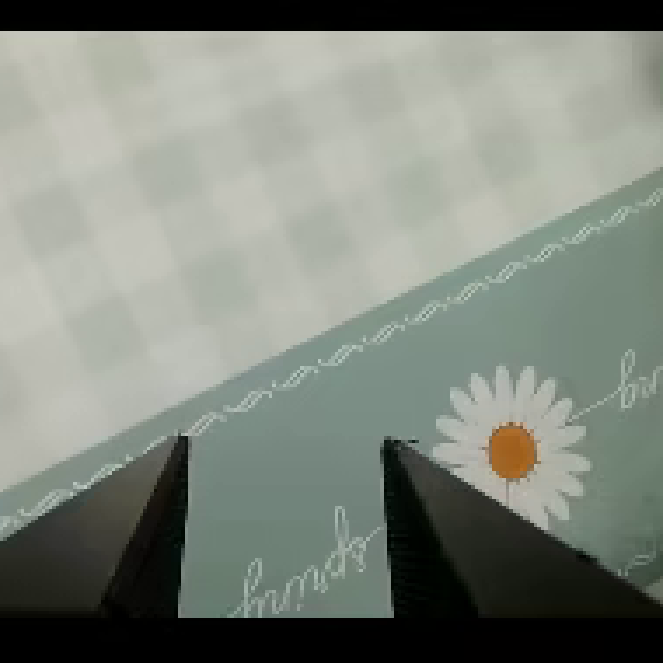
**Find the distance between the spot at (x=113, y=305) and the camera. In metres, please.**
The depth is 0.520 m.

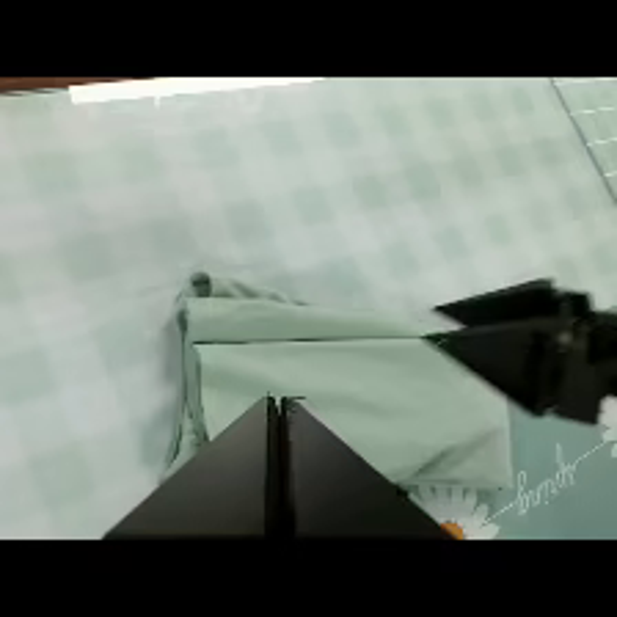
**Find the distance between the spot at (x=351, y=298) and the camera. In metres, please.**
The depth is 0.646 m.

